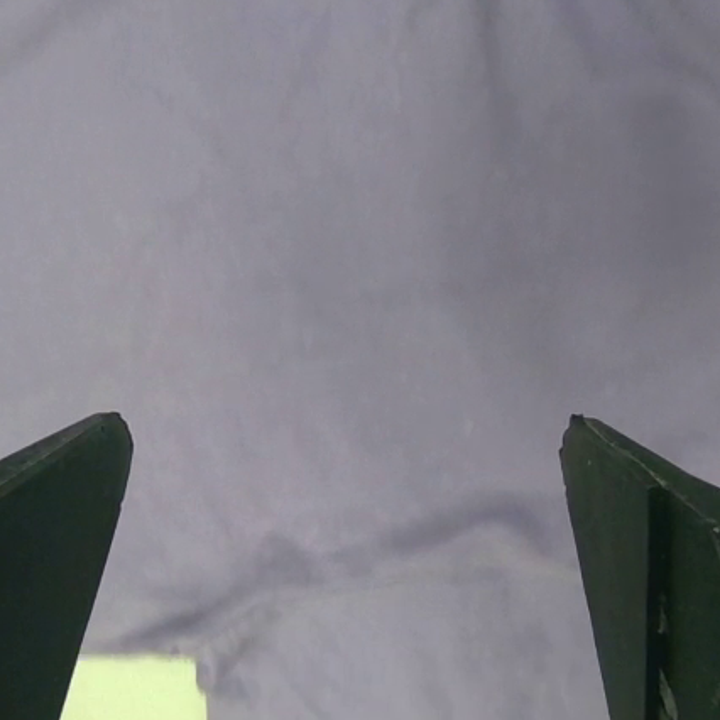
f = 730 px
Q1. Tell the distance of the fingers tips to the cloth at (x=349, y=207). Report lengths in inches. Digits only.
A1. 4.4

